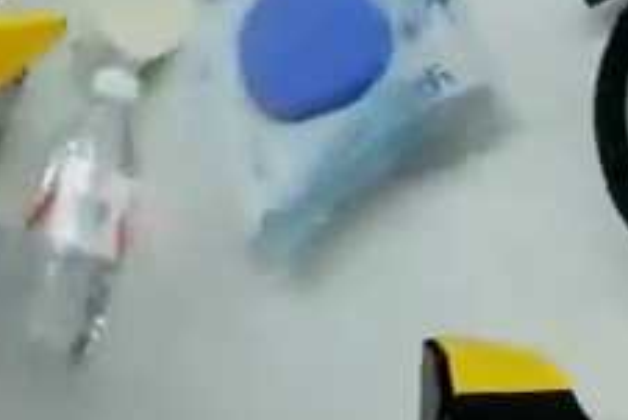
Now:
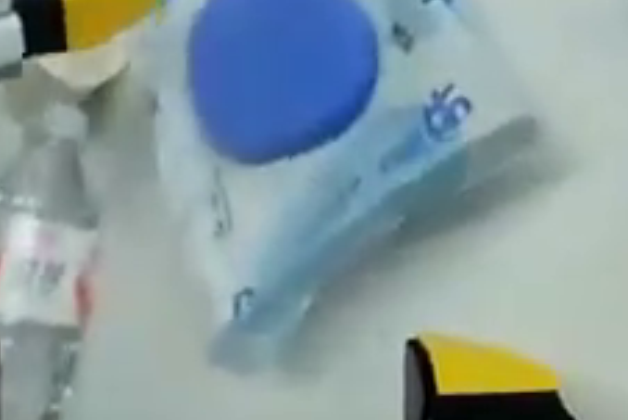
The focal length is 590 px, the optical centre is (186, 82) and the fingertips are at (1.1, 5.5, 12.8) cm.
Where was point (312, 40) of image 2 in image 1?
[341, 30]
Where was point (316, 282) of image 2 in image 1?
[328, 205]
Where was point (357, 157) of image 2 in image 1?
[365, 118]
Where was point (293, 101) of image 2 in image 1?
[321, 75]
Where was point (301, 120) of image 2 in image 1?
[326, 90]
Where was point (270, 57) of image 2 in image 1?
[307, 41]
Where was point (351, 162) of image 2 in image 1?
[360, 122]
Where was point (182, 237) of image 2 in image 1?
[223, 172]
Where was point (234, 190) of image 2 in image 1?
[268, 141]
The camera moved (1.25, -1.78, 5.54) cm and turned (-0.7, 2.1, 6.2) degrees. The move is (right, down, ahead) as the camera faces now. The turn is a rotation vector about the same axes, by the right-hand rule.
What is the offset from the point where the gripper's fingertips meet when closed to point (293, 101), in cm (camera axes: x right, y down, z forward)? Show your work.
Same point in image 1: (321, 75)
Lens distortion: small
With the camera's turn undone = (321, 75) rotated by (0.7, -2.1, -6.2) degrees = (297, 55)
Parallax in y = 55 - 101 = -46 px
Pixels from centre = 55 - 82 = -27 px
Depth = (focal length * move down - pixels from centre * move ahead) / parallax = (590 * (-1.78) - (-27) * 5.54) / (-46) = (-1050.2 - (-149.58)) / (-46) = -900.62 / (-46) = 19.6 cm
Right of the camera = (x - centre x) * depth / focal length = (293 - 186) * 19.6 / 590 = 3.6 cm
Down from the camera = (y - centre y) * depth / focal length = (101 - 82) * 19.6 / 590 = 0.6 cm
From the fingertips = (right, down, depth) - fingertips = (3.6, 0.6, 19.6) - (1.1, 5.5, 12.8) = (2.5, -4.9, 6.8) cm
Would closing now pinch that exact spot? no
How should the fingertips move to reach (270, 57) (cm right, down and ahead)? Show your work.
Same point in image 1: (307, 41)
Lens distortion: small
With the camera's turn undone = (307, 41) rotated by (0.7, -2.1, -6.2) degrees = (279, 22)
Parallax in y = 22 - 57 = -35 px
Pixels from centre = 22 - 82 = -60 px
Depth = (focal length * move down - pixels from centre * move ahead) / parallax = (590 * (-1.78) - (-60) * 5.54) / (-35) = (-1050.2 - (-332.4)) / (-35) = -717.8 / (-35) = 20.5 cm
Right of the camera = (x - centre x) * depth / focal length = (270 - 186) * 20.5 / 590 = 2.9 cm
Down from the camera = (y - centre y) * depth / focal length = (57 - 82) * 20.5 / 590 = -0.9 cm
From the fingertips = (right, down, depth) - fingertips = (2.9, -0.9, 20.5) - (1.1, 5.5, 12.8) = (1.8, -6.4, 7.7) cm
Would closing now pinch that exact spot? no
